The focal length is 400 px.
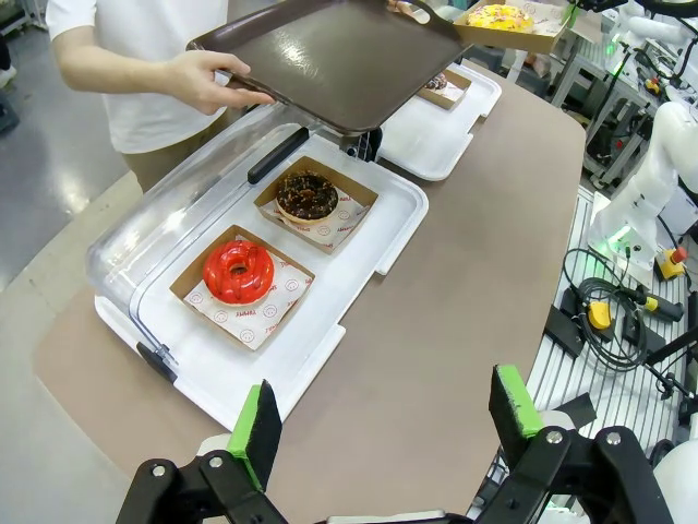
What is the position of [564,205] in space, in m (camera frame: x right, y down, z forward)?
(0.434, -0.123, 0.708)

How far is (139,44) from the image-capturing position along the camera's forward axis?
1.686ft

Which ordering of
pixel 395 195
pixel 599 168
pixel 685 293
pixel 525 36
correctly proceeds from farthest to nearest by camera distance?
pixel 599 168 → pixel 685 293 → pixel 395 195 → pixel 525 36

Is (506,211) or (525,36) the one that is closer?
(525,36)

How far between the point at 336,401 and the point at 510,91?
2.922ft

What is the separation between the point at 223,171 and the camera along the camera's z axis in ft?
1.362

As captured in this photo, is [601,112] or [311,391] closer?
[311,391]

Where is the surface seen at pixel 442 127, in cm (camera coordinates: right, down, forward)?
(19.2, -28.4, 75.8)

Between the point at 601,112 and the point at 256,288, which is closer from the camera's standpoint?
the point at 256,288

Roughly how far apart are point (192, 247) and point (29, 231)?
1.635 meters

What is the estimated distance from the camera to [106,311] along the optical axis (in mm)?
449

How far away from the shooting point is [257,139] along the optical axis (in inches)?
17.45

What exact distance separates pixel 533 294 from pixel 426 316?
0.640ft

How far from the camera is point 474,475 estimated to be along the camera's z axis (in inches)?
16.93

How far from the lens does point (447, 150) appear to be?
28.21 inches

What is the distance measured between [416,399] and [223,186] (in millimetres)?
342

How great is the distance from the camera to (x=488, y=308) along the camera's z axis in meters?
0.559

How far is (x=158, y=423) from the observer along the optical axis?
0.413 meters

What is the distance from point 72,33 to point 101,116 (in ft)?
6.406

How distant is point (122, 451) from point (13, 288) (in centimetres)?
154.9

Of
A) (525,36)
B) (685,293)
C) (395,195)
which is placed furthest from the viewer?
(685,293)

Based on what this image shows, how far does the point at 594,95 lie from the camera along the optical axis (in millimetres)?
2093

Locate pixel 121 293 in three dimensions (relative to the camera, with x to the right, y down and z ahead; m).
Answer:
(-0.202, 0.023, 0.312)
